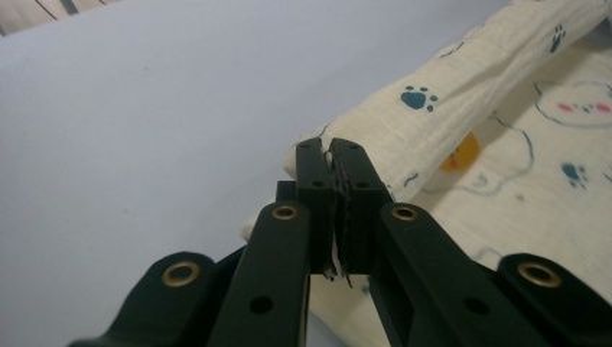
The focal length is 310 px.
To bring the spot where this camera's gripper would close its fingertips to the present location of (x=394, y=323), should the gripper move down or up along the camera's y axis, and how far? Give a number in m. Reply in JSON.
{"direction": "down", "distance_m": 0.032}

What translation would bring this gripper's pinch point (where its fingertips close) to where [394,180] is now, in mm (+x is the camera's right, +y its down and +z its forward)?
(25, 1, 13)

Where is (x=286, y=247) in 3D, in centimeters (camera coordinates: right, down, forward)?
(-0.4, 1.5, 6.5)

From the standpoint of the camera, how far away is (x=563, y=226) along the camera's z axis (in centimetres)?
15.0

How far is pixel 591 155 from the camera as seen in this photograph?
0.178 m

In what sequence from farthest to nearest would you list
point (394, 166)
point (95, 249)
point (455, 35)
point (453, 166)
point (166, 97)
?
1. point (455, 35)
2. point (166, 97)
3. point (453, 166)
4. point (95, 249)
5. point (394, 166)

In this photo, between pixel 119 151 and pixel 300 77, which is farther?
pixel 300 77

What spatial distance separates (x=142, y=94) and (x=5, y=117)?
0.088m

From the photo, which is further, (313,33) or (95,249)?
(313,33)

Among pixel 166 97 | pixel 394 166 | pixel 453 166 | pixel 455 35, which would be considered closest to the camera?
pixel 394 166

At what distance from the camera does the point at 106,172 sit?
17.9cm

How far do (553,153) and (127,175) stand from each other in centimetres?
24.5

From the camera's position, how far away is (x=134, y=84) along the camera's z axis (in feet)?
0.744

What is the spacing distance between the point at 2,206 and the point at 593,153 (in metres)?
0.330

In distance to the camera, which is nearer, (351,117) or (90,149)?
(351,117)

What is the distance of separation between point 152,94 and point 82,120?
46 mm

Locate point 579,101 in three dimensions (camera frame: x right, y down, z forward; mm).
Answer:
(179, -47, 204)

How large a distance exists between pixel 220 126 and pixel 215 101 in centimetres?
2.5

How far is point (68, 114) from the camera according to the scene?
0.684ft

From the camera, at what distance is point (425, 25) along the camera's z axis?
266mm

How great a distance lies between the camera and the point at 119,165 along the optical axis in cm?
18.3

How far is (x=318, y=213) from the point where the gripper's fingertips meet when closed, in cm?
2.9

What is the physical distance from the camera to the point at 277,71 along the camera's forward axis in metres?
0.232

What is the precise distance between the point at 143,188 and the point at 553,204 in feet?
0.714

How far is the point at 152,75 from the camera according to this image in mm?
233

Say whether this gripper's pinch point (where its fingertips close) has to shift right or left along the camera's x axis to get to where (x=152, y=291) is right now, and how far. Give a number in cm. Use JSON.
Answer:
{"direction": "left", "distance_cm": 3.8}

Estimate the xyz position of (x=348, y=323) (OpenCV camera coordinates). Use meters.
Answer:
(0.016, 0.056, 0.116)
